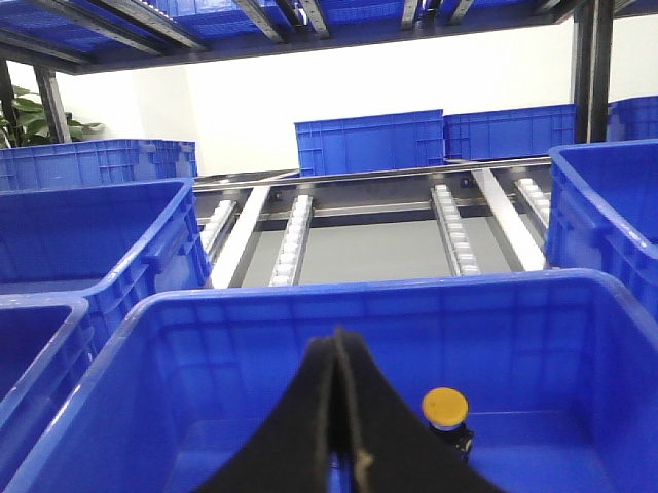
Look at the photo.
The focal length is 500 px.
depth of the point at x=448, y=407:
0.434 metres
depth of the point at x=351, y=165:
1.524 metres
camera-to-yellow button @ x=446, y=407 distance:
0.435 metres
distant one of the point at x=600, y=93, the point at x=224, y=345:
the point at x=600, y=93
closest between the point at x=431, y=425 and the point at x=108, y=303:
the point at x=431, y=425
estimated depth of the point at x=302, y=332:
0.485 metres
